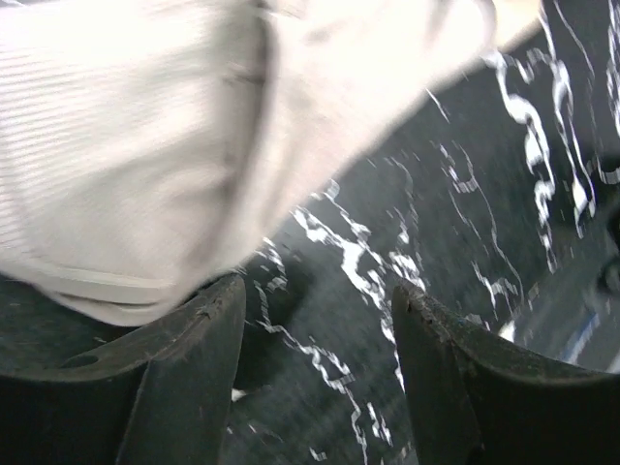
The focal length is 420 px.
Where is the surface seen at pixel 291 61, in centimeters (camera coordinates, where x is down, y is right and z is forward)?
(-6.3, -0.7, 15.4)

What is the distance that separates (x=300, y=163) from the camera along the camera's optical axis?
6.37 inches

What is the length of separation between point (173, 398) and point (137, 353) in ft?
0.04

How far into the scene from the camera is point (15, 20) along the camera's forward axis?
0.385 ft

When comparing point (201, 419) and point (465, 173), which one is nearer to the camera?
point (201, 419)

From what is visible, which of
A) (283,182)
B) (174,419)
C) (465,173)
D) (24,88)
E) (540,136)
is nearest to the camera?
(174,419)

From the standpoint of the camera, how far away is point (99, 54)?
0.13m

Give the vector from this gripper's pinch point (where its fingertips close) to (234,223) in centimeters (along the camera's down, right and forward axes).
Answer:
(-2.2, -2.9, 0.1)

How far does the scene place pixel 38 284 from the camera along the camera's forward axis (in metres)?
0.13

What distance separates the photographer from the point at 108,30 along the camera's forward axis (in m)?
0.13

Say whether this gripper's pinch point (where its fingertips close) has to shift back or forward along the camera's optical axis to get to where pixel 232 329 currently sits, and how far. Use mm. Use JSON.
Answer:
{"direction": "back", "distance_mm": 18}

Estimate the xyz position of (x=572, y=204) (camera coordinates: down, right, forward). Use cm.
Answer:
(-1.8, 17.4, 27.0)

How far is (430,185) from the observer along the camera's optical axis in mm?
205

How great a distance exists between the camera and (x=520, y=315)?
0.25 meters

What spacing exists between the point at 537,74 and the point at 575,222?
104 mm

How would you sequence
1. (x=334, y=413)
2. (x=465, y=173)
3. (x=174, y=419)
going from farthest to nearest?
(x=465, y=173), (x=334, y=413), (x=174, y=419)

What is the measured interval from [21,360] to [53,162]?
61mm

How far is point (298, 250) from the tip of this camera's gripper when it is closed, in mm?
26

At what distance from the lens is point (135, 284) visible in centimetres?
13.8

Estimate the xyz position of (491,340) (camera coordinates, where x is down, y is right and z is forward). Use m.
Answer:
(0.023, 0.039, 0.087)

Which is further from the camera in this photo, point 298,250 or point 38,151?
point 298,250

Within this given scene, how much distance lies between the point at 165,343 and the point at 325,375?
0.365 feet

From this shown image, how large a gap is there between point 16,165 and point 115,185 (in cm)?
2.6

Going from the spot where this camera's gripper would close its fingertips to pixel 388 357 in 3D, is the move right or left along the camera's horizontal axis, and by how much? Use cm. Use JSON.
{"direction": "right", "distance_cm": 3.6}

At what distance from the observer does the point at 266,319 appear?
16.7cm

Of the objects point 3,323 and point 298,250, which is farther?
point 298,250

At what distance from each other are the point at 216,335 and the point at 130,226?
5.4 centimetres
